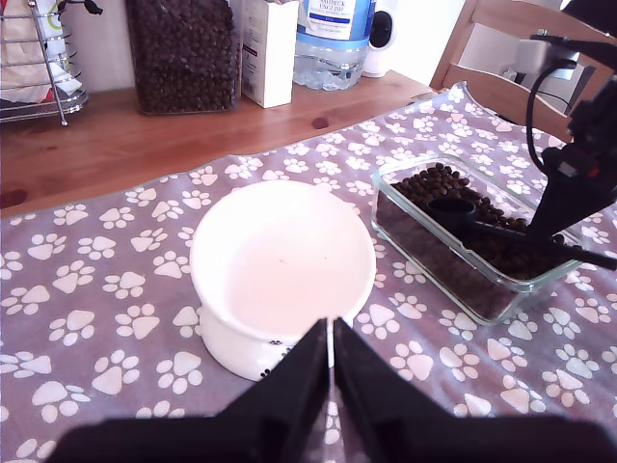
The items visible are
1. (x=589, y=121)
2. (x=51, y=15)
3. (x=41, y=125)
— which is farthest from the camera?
(x=41, y=125)

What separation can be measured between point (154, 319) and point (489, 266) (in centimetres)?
26.2

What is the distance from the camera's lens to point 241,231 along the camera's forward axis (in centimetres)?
33.7

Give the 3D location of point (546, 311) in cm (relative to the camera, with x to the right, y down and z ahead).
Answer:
(20.9, 6.7, 39.7)

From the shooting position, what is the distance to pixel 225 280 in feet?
1.048

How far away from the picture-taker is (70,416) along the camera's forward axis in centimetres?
27.1

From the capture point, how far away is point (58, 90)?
53.8cm

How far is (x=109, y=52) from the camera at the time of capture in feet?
2.050

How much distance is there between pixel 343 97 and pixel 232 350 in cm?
55.2

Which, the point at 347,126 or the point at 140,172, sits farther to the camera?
the point at 347,126

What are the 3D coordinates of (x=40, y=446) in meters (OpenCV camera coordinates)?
(-0.162, 0.123, 0.256)

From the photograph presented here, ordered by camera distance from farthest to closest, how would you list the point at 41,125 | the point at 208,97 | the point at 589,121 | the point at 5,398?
the point at 208,97
the point at 41,125
the point at 589,121
the point at 5,398

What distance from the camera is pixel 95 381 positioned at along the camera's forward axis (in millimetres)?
292

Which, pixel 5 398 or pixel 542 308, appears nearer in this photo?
pixel 5 398

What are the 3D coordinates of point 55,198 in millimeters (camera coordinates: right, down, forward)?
(-260, -39, 439)

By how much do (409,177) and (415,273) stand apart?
0.359 ft

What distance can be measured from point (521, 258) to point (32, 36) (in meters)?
0.556

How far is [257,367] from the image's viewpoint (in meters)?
0.303

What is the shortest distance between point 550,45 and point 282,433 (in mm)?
348

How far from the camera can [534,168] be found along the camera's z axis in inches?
24.32

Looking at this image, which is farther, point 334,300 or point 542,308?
point 542,308

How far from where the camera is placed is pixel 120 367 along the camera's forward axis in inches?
11.91

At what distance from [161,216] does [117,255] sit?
0.064 meters
